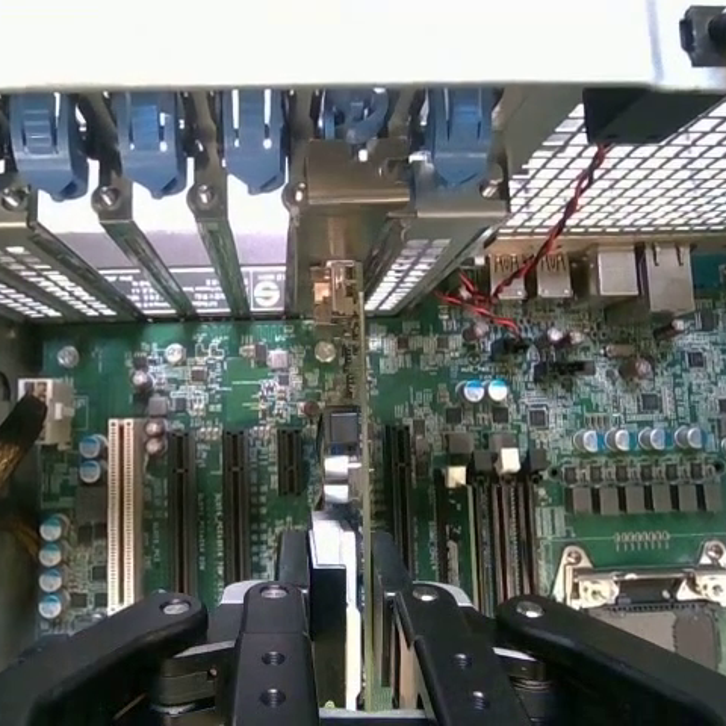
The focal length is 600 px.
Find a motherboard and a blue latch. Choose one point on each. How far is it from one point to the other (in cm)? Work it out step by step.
Motherboard: pixel (580, 460), depth ≈ 23.1 cm
Blue latch: pixel (44, 127), depth ≈ 11.1 cm
Offset across the image ≈ 17.8 cm
Depth offset = 23.1 - 11.1 = 12.0 cm
Total distance = sqrt(offset across the image^2 + depth offset^2) = sqrt(17.8^2 + 12.0^2) = 21.5 cm
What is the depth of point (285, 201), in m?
0.13
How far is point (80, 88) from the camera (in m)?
0.09
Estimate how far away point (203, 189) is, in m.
0.12
